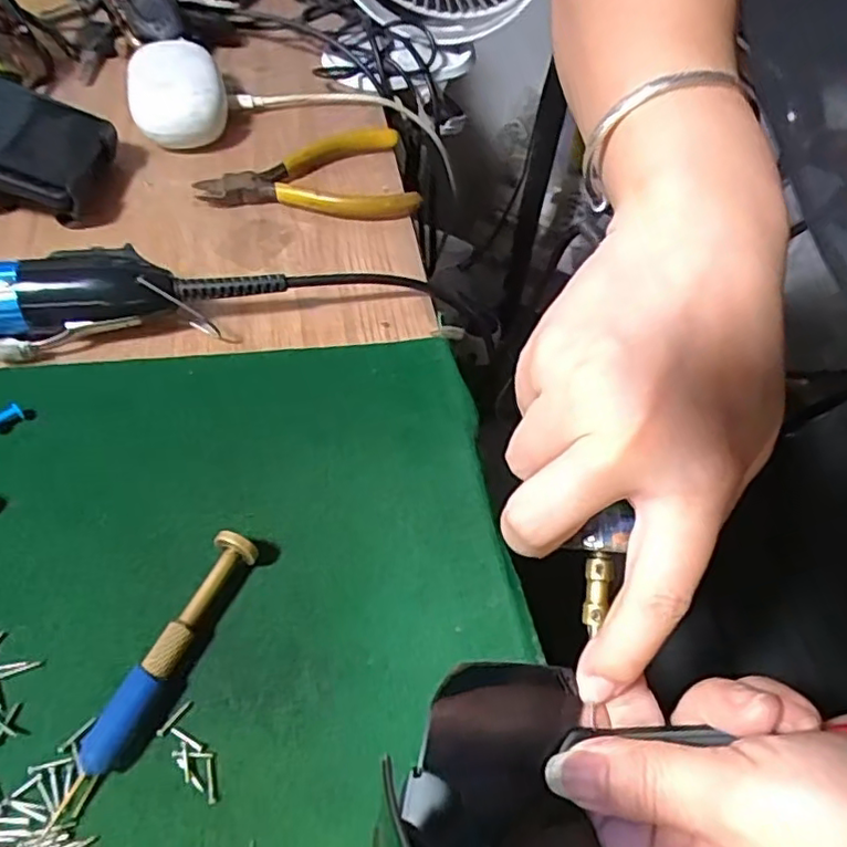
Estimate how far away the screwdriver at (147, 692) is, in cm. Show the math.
Edge pixels: (243, 535), (49, 828)
Real size across the line of sight ~ 11.1 cm
Size in pixels = sqrt((243 - 49)**2 + (828 - 535)**2) = 351 px
Focal length ~ 660 px
Distance from the camera = focal length * real size / size in pixels = 660 * 11.1 / 351 = 20.9 cm
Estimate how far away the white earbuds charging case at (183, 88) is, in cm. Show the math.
Edge pixels: (177, 39), (177, 150)
Real size across the line of sight ~ 6.9 cm
Size in pixels = 150 - 39 = 111 px
Distance from the camera = focal length * real size / size in pixels = 660 * 6.9 / 111 = 41.0 cm
